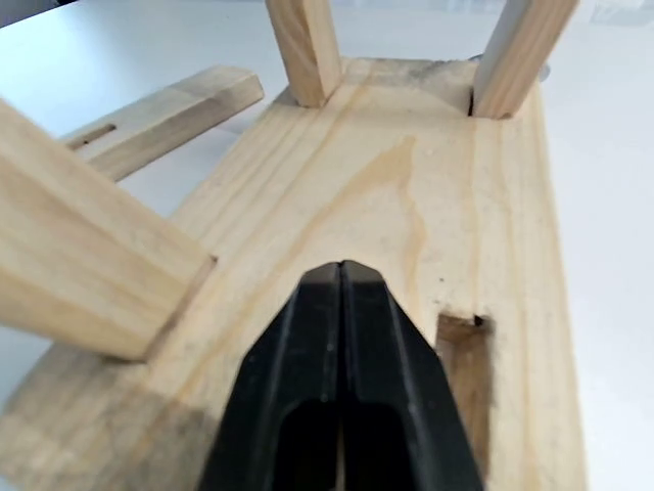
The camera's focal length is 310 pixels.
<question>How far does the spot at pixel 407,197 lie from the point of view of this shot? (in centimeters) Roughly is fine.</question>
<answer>Maybe 12 centimeters.</answer>
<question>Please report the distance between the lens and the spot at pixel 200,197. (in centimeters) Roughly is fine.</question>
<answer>Estimated at 13 centimeters.</answer>
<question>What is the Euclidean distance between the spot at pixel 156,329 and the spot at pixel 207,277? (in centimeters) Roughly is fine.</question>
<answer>Approximately 2 centimeters.</answer>
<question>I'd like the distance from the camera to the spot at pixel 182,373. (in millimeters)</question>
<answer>I'd say 88 millimeters.</answer>
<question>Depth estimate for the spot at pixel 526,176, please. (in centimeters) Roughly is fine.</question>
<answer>13 centimeters, roughly.</answer>
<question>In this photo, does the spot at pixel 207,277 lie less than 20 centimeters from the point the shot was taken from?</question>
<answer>Yes.</answer>
